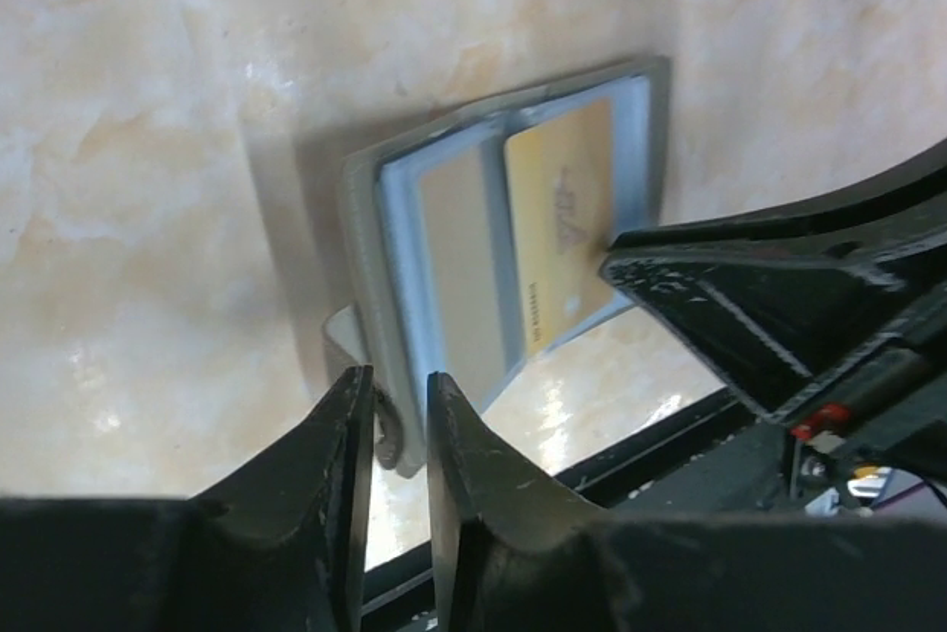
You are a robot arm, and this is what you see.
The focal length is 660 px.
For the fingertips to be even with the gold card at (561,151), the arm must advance 10.7 cm.
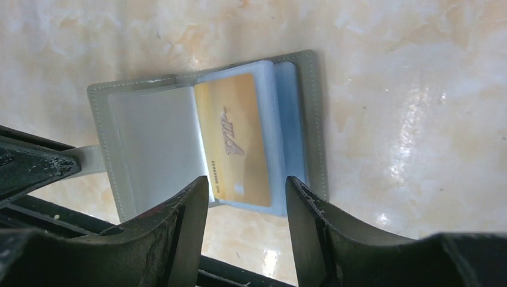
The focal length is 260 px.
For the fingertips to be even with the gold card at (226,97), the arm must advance 4.9 cm.
